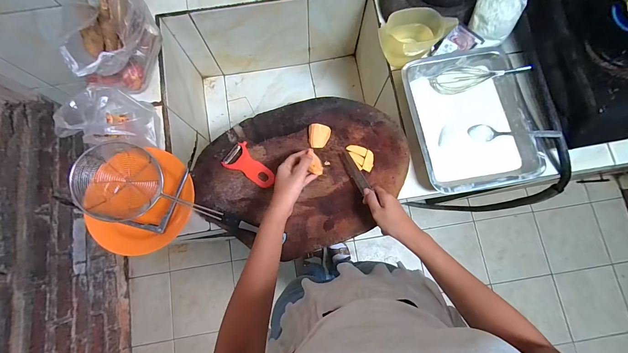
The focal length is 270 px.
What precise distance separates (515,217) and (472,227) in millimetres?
214

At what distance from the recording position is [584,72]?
529 mm

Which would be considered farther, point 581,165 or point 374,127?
point 581,165

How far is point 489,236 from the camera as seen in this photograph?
1319mm

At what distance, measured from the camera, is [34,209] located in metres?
0.89

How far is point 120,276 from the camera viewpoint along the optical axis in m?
1.21

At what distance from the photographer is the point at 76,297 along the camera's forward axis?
97.9 centimetres

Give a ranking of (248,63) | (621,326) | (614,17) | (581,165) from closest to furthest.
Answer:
(614,17) < (581,165) < (248,63) < (621,326)

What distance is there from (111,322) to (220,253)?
1.562ft

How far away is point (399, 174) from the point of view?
0.57m

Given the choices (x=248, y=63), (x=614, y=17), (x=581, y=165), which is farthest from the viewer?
(x=248, y=63)

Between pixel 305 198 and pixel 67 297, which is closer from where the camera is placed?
pixel 305 198

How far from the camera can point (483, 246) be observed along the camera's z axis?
1.31 m

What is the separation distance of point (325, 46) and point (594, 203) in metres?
1.52

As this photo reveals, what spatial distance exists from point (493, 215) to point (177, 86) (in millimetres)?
1452

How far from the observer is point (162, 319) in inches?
48.38

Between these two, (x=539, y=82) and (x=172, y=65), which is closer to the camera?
(x=539, y=82)

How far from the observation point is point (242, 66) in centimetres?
91.9

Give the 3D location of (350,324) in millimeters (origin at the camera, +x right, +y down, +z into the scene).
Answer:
(39, 161, 298)

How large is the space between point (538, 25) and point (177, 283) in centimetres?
154.7

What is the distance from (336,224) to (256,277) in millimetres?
213

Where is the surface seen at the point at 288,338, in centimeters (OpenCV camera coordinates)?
(-3.7, 23.5, 39.9)

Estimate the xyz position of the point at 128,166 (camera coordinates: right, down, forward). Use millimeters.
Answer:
(-386, -21, 572)
